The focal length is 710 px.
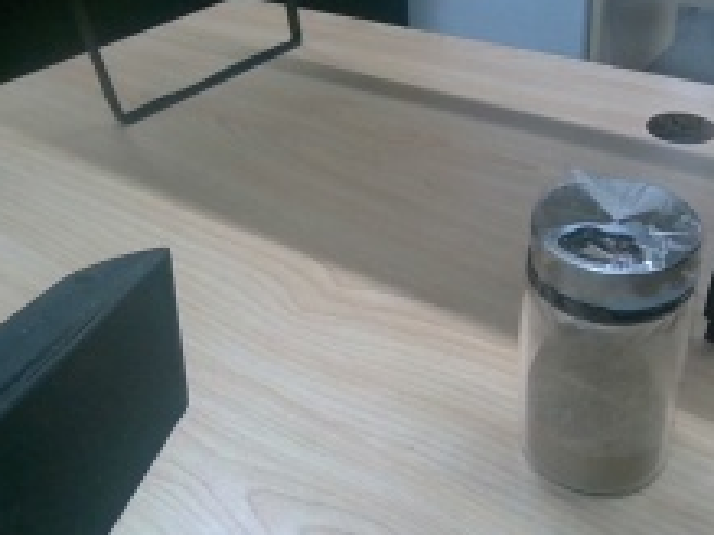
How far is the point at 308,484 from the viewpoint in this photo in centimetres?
31.3

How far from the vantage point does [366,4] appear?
1736mm

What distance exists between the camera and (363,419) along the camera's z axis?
337 mm

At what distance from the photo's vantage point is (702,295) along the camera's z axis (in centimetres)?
36.9

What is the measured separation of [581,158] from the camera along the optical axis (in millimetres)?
507

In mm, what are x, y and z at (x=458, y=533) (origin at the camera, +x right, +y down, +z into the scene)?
(41, 105, 283)

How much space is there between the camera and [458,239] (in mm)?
443

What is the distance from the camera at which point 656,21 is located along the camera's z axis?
200.9 cm

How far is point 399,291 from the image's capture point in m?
0.409

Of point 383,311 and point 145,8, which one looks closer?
point 383,311

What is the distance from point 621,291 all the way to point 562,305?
0.021 m

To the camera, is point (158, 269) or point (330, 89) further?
point (330, 89)

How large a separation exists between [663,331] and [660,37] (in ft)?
7.038

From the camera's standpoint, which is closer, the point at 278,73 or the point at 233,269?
the point at 233,269

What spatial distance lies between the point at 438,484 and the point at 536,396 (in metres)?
0.061

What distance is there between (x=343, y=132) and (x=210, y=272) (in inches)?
7.65

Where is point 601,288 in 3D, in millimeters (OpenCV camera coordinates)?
(80, 7, 226)

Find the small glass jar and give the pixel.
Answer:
(611,331)
